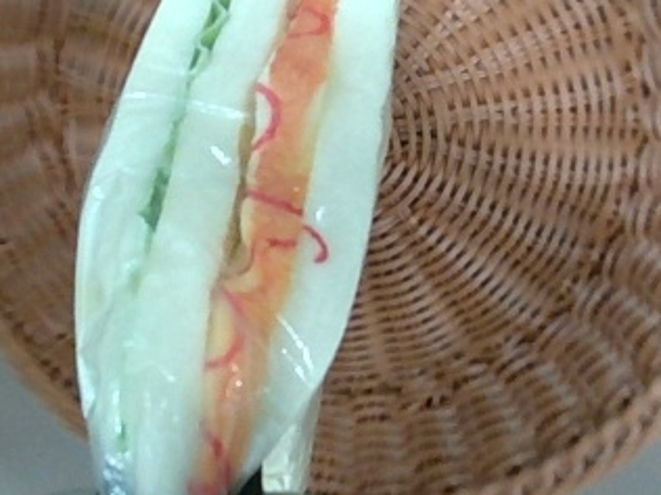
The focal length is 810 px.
How far is point (498, 224) from me, looking through this camera? Answer: 0.30 meters
Work out how far the wrapped triangular white-bread sandwich near (231, 245) is from the camera's viewpoint. Answer: 0.14 meters
the depth at the round reddish-brown wicker basket near (586, 207)? Answer: 0.30 meters
depth of point (141, 454) Answer: 0.13 meters
What is the depth value of point (398, 489)? Answer: 0.31 meters
Range to point (111, 349)? Answer: 0.13 meters
Is point (235, 431) nearer to the point the photo was taken from than point (580, 448)? (yes/no) Answer: Yes
does point (128, 34) exceed 0.14 meters in distance from the camera
(yes/no) Answer: Yes
